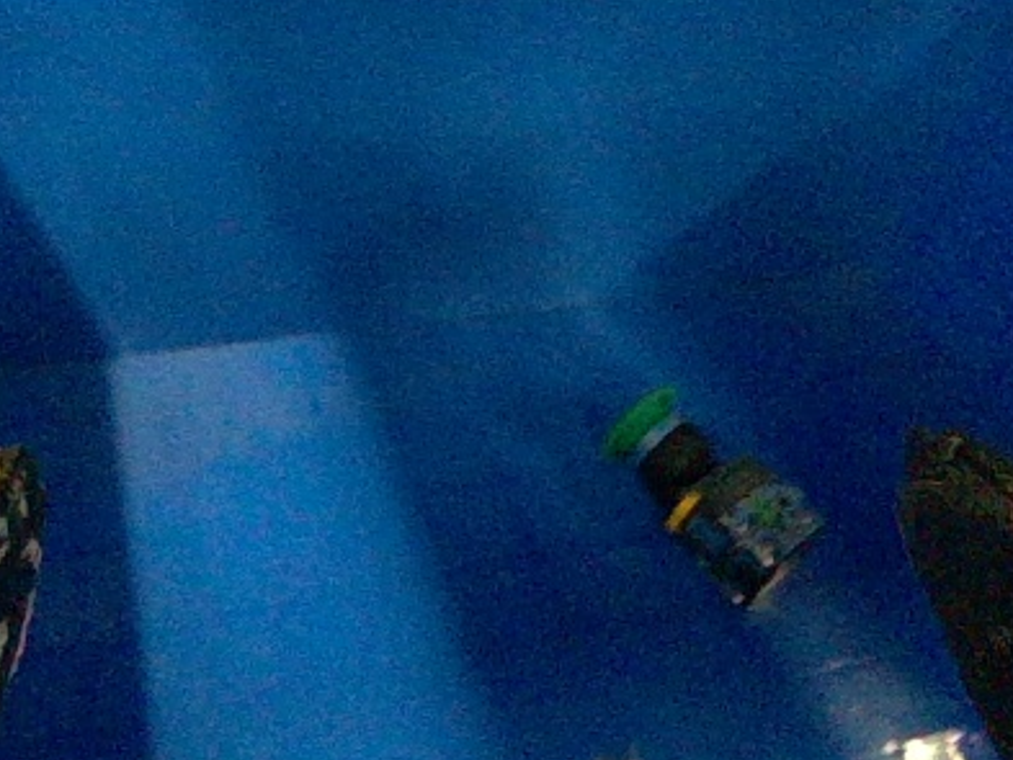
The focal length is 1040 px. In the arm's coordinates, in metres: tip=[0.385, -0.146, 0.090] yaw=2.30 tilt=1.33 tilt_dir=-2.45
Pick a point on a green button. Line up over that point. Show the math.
Green button: at (710, 493)
Spot straight below the gripper: below the picture
Error right in the picture ≈ 0.138 m
Error up in the picture ≈ 0.144 m
Picture right, in the arm's axes = (cos(yaw), sin(yaw)) = (cos(2.30), sin(2.30)) = (-0.666, 0.746)
Picture up, in the arm's axes = (-sin(yaw), cos(yaw)) = (-0.746, -0.666)
Move = error right × picture right + error up × picture up = 0.138 × (-0.666, 0.746) + 0.144 × (-0.746, -0.666) = (-0.199, 0.007) m
Target = tip + move = (0.385, -0.146) + (-0.199, 0.007) = (0.186, -0.139) m
Length of the move = √((-0.199)² + 0.007²) = 0.199 m
Lined up to begin with (within 0.02 m)? 0.199 ≥ 0.02, so no
